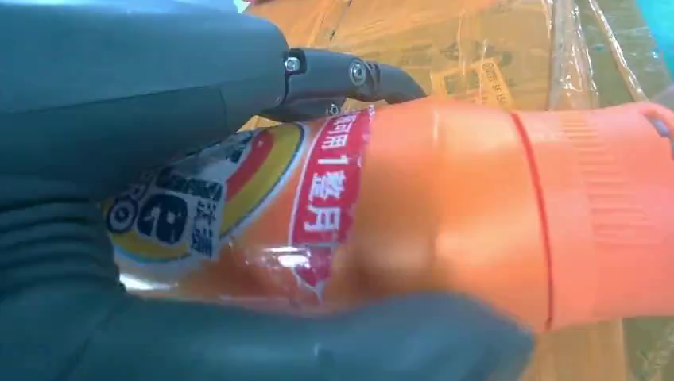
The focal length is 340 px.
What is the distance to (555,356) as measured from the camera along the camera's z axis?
0.097 meters

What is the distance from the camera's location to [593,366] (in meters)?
0.093

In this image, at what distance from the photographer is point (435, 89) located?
0.186 metres

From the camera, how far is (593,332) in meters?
0.098

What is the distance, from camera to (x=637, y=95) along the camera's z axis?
5.64 inches
